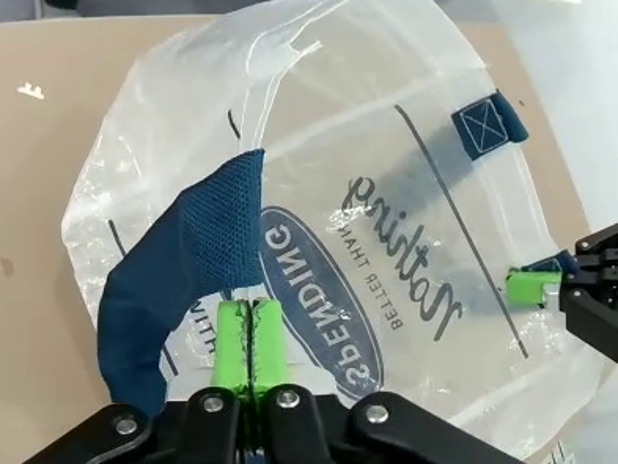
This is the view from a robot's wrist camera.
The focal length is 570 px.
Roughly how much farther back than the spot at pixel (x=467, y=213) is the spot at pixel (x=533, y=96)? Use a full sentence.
Relative to the spot at pixel (x=467, y=213), the spot at pixel (x=533, y=96) is further back by 52.1 cm.
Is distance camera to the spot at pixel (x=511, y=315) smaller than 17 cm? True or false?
False
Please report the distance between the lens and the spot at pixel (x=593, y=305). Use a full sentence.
From the lens, the spot at pixel (x=593, y=305) is about 29.0 cm away.
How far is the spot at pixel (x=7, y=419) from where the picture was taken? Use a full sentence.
From where the picture was taken, the spot at pixel (x=7, y=419) is about 32.4 cm away.
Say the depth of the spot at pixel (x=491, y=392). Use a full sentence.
The range from the camera to the spot at pixel (x=491, y=392) is 32.2 cm.
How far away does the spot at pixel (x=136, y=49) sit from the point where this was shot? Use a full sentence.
The picture puts the spot at pixel (x=136, y=49) at a depth of 46.3 cm.
